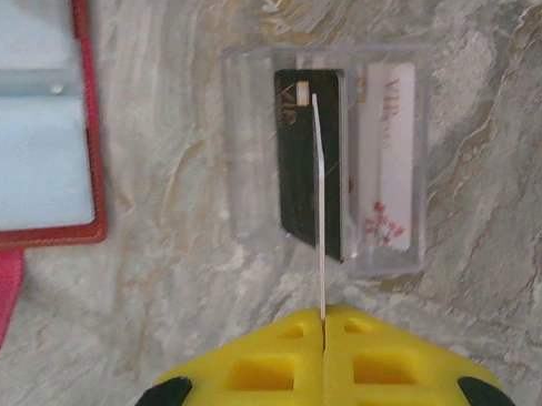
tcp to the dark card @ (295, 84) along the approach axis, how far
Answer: Ignoring sideways offset, the dark card is ahead of the fingertips along the gripper's pointing direction by 5.2 inches.
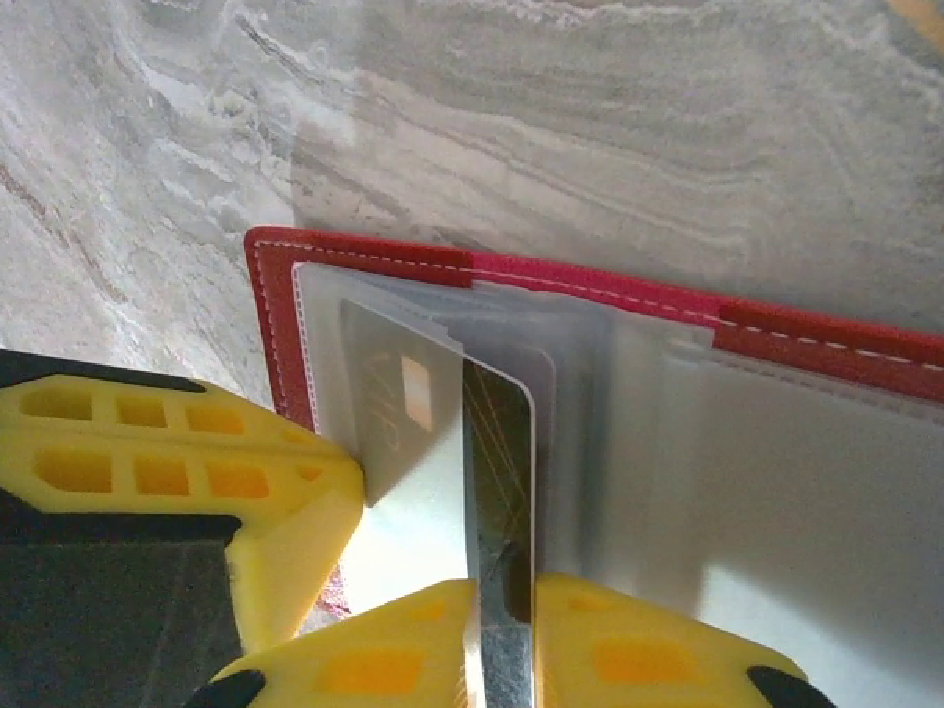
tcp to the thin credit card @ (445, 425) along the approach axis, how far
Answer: Ignoring sideways offset, the thin credit card @ (445, 425) is ahead of the fingertips along the gripper's pointing direction by 0.9 inches.
